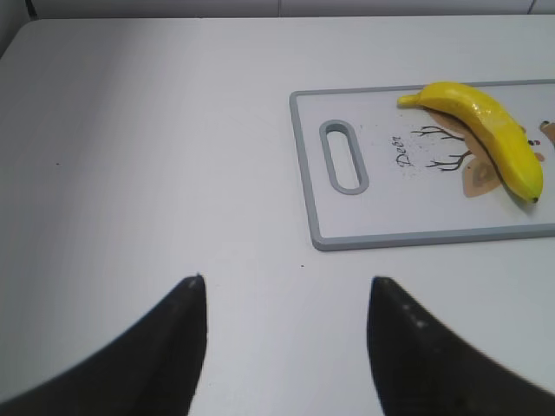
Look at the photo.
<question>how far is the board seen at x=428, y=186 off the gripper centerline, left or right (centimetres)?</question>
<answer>14.8 centimetres to the right</answer>
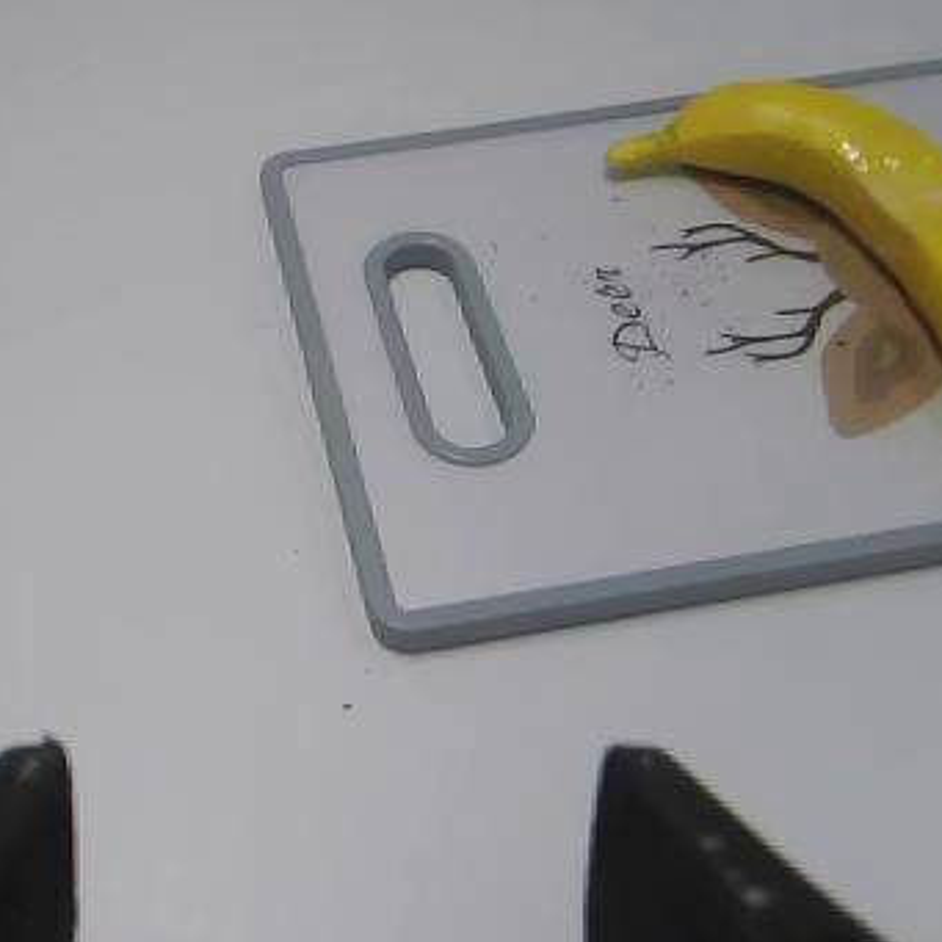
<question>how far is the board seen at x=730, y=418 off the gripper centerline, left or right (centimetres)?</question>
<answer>13.3 centimetres to the right</answer>
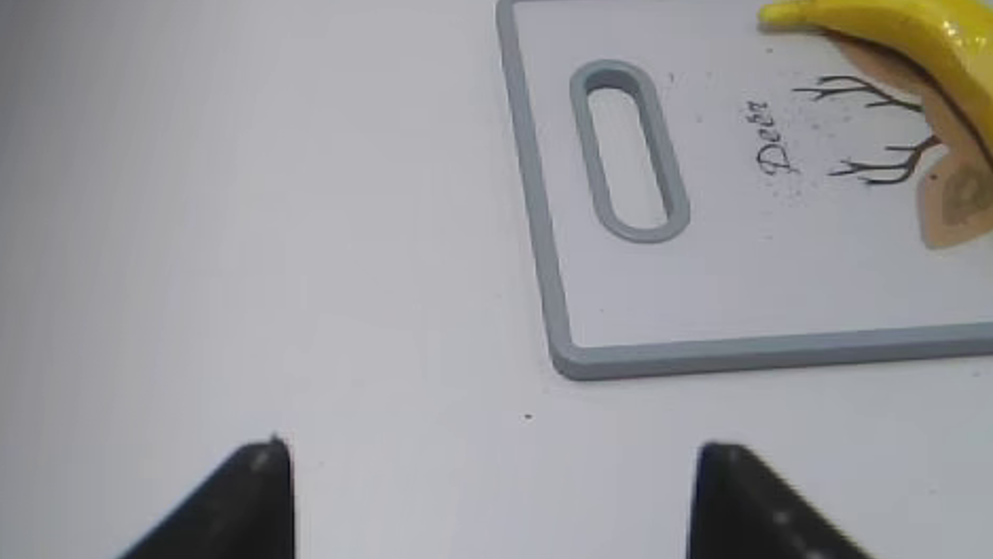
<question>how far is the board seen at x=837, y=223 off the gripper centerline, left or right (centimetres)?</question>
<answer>14.8 centimetres to the right</answer>
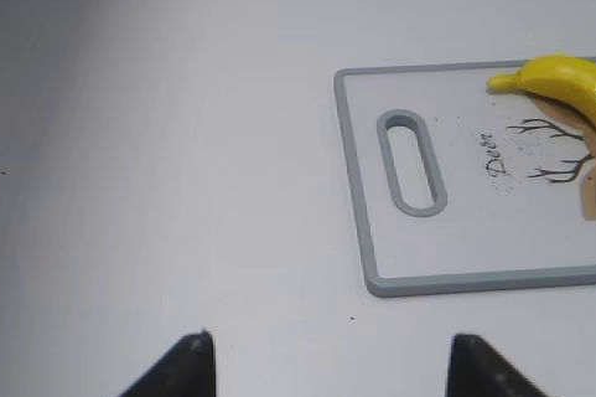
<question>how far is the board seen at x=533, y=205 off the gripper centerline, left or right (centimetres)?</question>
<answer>14.8 centimetres to the right</answer>
